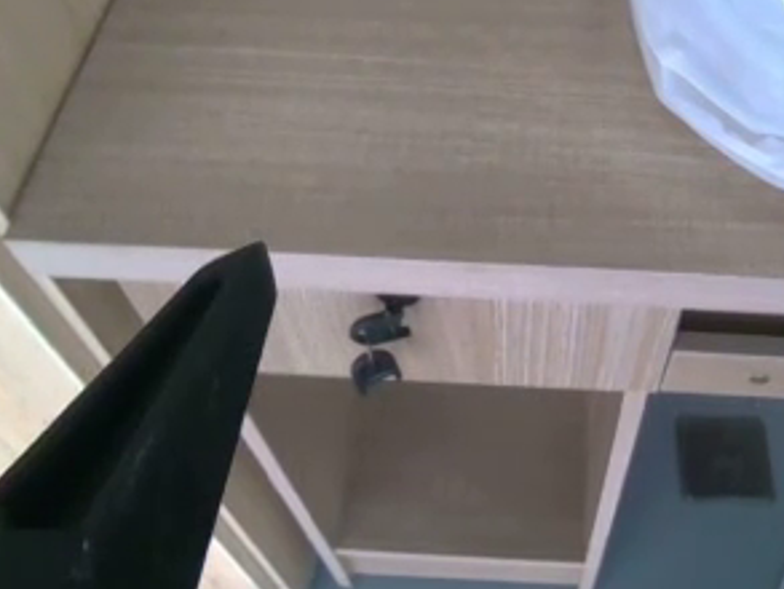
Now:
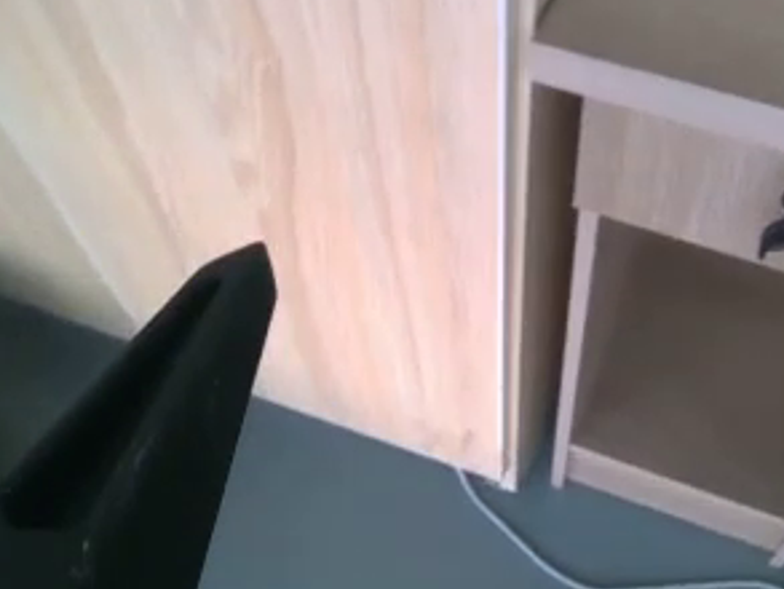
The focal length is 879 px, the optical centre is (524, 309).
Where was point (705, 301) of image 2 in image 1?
hidden
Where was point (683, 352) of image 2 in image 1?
[436, 412]
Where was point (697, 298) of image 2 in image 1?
hidden
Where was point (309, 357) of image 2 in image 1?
hidden
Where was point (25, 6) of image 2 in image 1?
out of view
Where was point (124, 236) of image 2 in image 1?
out of view
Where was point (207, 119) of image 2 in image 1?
out of view
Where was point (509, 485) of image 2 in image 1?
out of view
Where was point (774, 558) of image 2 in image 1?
out of view
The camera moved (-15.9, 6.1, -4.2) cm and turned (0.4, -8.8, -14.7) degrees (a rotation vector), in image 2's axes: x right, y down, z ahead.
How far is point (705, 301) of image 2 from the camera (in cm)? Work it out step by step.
Match in image 1: hidden, so can't triangulate
Depth ~ 105.6 cm
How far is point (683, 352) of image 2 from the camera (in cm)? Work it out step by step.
Match in image 1: (436, 412)
Lens distortion: small
Without the rotation = (436, 412) rotated by (-0.4, 8.8, 14.7) degrees = (546, 409)
Parallax in x = 546 - 683 = -137 px
Pixels from centre = 546 - 524 = 22 px
Depth = (focal length * move right - pixels from centre * move ahead) / parallax = (879 * (-15.9) - 22 * (-4.2)) / (-137) = (-13976.1 - (-92.4)) / (-137) = -13883.7 / (-137) = 101.3 cm
